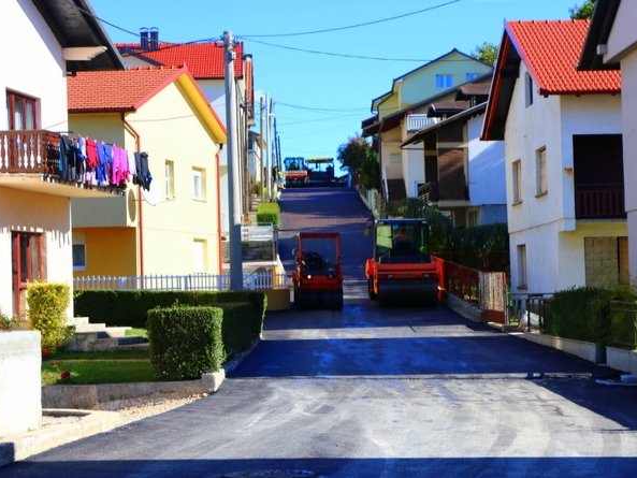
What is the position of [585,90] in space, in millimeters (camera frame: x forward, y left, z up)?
(25730, -7354, 4078)

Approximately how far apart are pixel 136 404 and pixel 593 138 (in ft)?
57.2

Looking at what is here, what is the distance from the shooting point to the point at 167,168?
32432mm

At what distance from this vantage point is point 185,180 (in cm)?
3363

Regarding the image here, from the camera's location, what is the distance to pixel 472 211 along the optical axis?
45.0 m

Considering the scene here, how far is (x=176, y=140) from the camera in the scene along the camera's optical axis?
32703mm

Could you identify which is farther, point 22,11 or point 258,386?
point 22,11

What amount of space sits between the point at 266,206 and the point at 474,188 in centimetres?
1633

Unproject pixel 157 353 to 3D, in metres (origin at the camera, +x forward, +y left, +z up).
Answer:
(15.47, 2.62, -1.87)

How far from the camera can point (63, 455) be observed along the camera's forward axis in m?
9.98

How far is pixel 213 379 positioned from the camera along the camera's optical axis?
595 inches

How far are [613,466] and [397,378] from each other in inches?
291

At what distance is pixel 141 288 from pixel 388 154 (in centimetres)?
3261

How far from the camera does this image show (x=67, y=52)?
77.3 feet

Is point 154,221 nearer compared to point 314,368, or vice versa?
point 314,368

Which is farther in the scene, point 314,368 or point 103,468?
point 314,368

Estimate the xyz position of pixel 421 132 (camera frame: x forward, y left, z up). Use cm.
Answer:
(4438, -486, 501)

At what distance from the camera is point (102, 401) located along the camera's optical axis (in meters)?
15.5

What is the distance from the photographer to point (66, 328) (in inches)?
816

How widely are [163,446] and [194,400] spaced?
435 cm

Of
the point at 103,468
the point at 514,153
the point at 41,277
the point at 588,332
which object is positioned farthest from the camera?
the point at 514,153

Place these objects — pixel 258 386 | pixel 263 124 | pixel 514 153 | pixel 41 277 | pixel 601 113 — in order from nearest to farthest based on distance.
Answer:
pixel 258 386 → pixel 41 277 → pixel 601 113 → pixel 514 153 → pixel 263 124

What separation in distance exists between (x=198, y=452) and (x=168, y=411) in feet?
11.7
